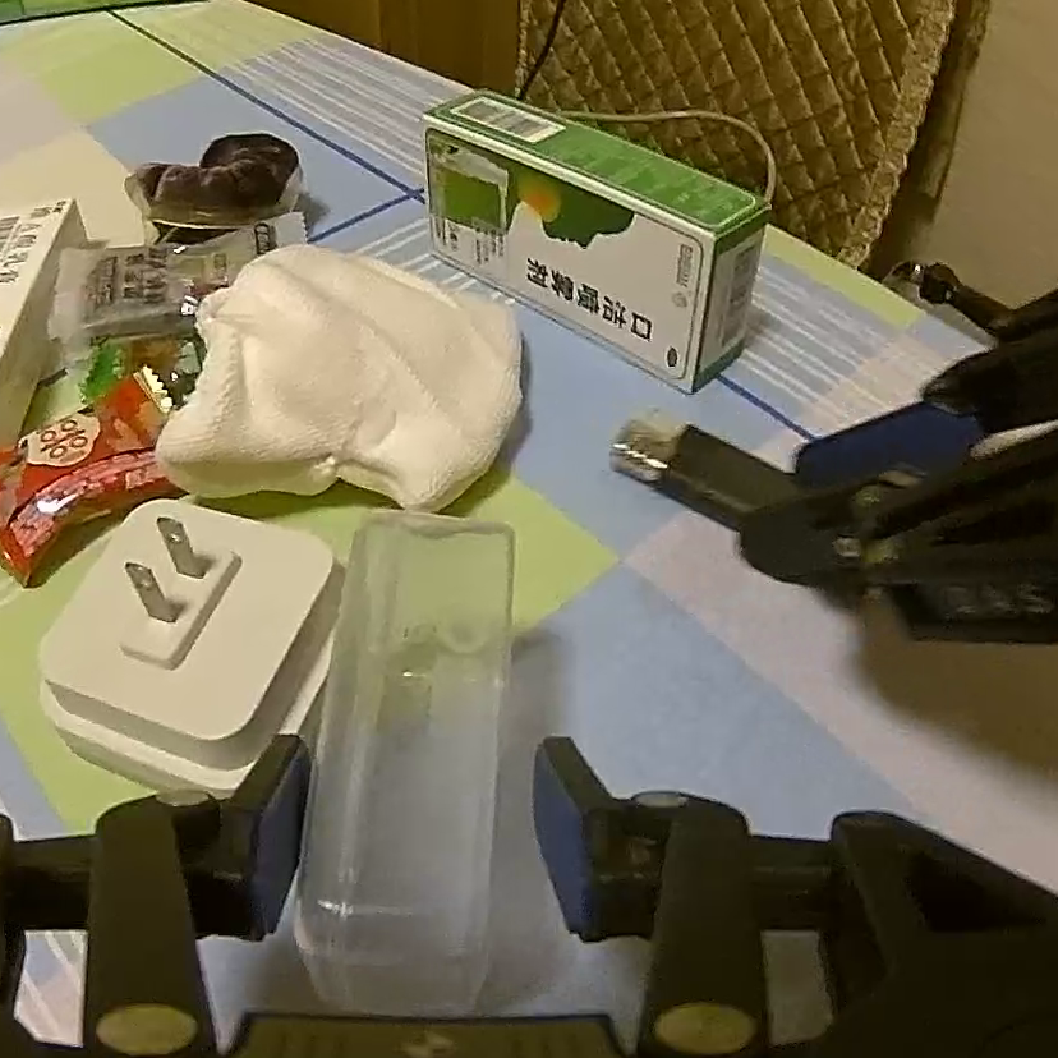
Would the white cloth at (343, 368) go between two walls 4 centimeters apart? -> No.
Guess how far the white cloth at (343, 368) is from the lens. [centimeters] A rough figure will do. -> 24 centimeters.
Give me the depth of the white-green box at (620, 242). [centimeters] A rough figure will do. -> 27 centimeters.
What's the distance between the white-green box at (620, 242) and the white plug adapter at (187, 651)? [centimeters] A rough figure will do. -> 17 centimeters.
